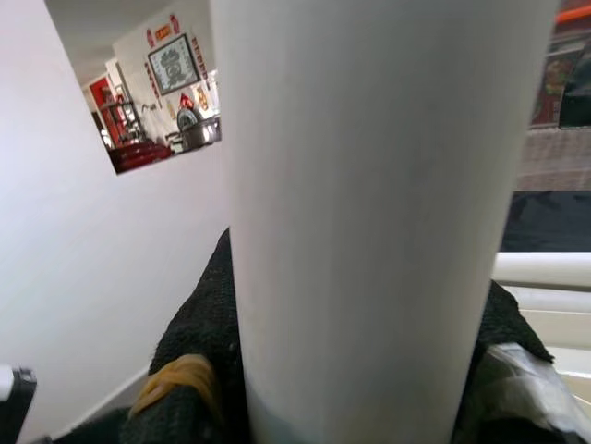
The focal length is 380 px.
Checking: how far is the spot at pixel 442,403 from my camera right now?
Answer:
About 6.1 cm.
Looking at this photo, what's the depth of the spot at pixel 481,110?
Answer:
It's about 5.0 cm away.
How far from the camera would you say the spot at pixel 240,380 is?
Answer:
6.1 cm or so.
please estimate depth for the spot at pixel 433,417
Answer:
6.0 cm, roughly.
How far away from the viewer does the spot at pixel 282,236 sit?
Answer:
Depth: 5.7 cm.
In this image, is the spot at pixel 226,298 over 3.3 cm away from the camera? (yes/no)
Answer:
yes
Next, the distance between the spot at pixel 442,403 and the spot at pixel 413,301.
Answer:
My estimate is 1.9 cm.
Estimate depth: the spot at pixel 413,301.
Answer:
Approximately 5.7 cm.
